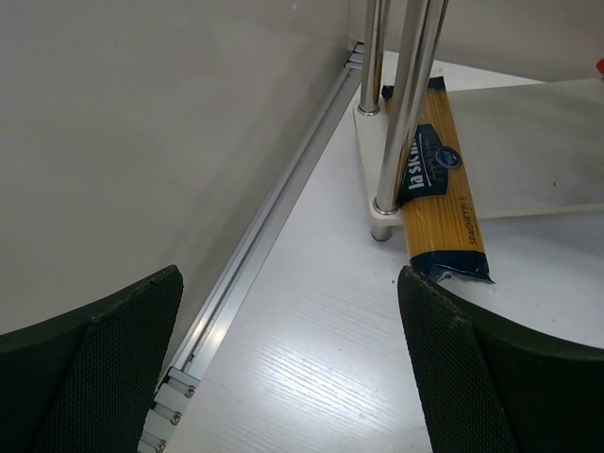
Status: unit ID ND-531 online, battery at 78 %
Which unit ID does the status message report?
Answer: ND-531
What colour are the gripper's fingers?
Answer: Black
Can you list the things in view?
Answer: Spaghetti pack, shelf with metal posts, metal rail, grey panel, white surface, two gripper fingers, part of a red object
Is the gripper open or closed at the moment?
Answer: Open
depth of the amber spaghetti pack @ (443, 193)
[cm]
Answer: The amber spaghetti pack @ (443, 193) sits about 39.0 centimeters away.
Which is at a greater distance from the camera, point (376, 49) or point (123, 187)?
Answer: Point (376, 49) is farther.
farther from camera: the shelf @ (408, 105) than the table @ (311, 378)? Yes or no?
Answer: No
